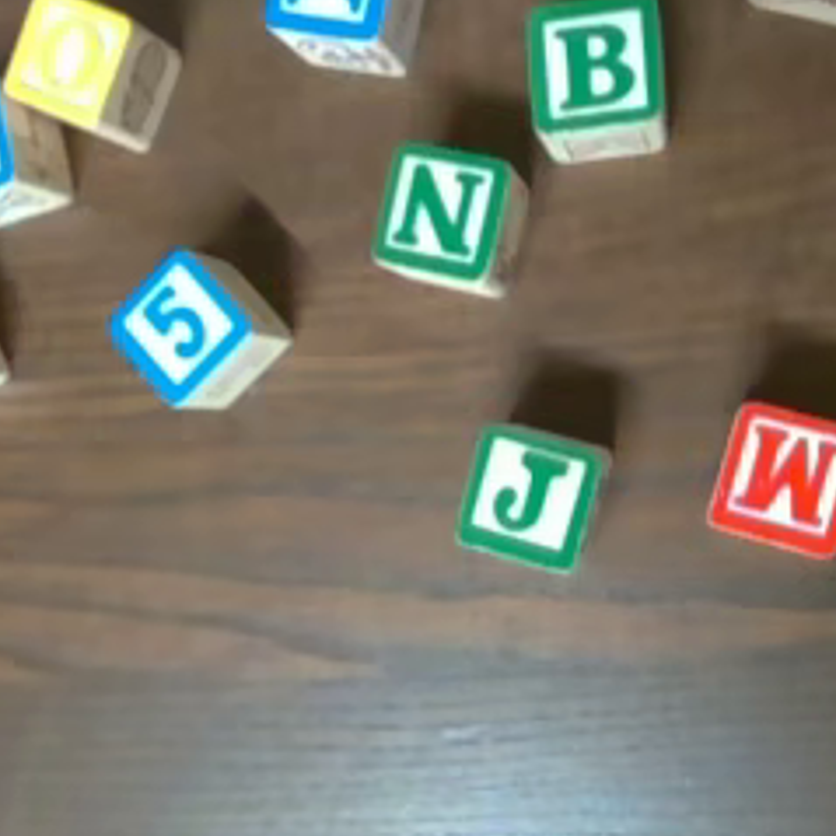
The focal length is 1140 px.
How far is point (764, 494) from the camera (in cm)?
26.0
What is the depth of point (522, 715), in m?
0.307
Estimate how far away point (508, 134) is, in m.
0.298
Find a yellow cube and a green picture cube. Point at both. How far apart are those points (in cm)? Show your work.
Yellow cube: pixel (92, 75), depth ≈ 29.1 cm
Green picture cube: pixel (596, 36), depth ≈ 26.2 cm
Offset in the image plane ≈ 12.6 cm
Depth offset = 29.1 - 26.2 = 2.9 cm
Distance = √(offset in the image plane² + depth offset²) = √(12.6² + 2.9²) = 12.9 cm
